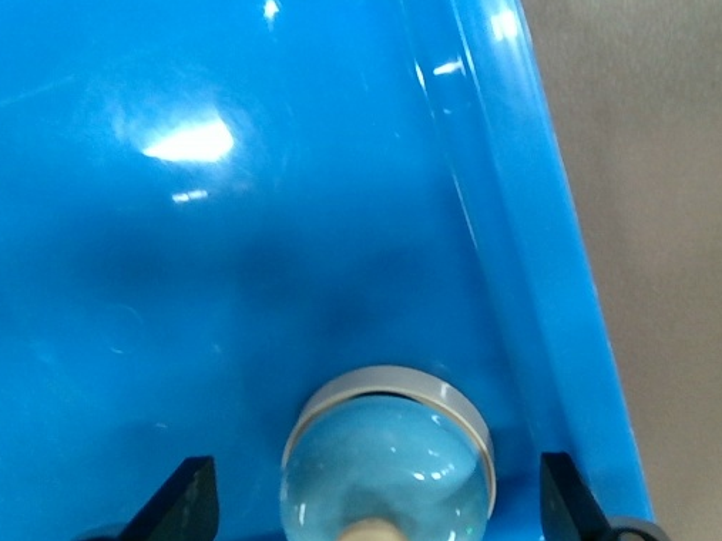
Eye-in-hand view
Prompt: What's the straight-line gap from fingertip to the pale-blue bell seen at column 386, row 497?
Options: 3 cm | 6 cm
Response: 3 cm

